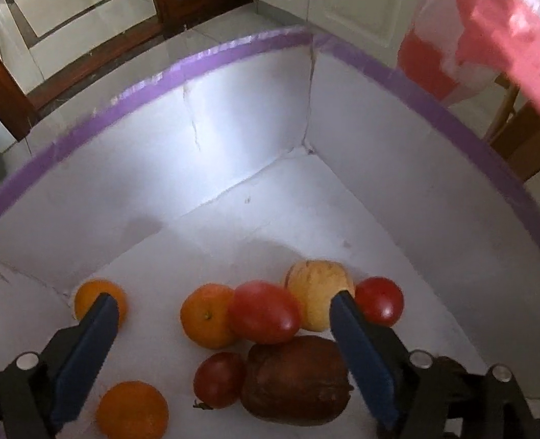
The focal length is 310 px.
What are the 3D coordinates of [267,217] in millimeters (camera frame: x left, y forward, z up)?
(2, 233, 2)

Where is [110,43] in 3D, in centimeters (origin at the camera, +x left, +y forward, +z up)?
(66.9, 108.4, 77.3)

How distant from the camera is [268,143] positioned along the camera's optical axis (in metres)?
0.232

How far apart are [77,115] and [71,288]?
96.9cm

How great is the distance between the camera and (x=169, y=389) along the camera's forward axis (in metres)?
0.180

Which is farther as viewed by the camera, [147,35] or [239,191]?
[147,35]

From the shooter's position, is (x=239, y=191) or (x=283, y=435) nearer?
(x=283, y=435)

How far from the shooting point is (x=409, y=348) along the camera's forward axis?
0.195m

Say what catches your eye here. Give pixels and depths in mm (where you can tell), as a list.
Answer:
- white box (226, 133): 201 mm
- red-and-white bag (533, 47)

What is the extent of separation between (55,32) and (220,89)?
5.883 ft

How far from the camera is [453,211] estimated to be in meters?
0.164

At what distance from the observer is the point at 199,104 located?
0.559 feet

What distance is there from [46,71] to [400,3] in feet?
4.676

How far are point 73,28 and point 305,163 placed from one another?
1.711 metres

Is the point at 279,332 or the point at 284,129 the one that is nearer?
the point at 279,332

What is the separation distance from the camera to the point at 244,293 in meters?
0.163

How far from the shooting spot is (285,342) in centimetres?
16.1

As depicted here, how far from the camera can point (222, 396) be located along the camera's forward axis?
0.160 m
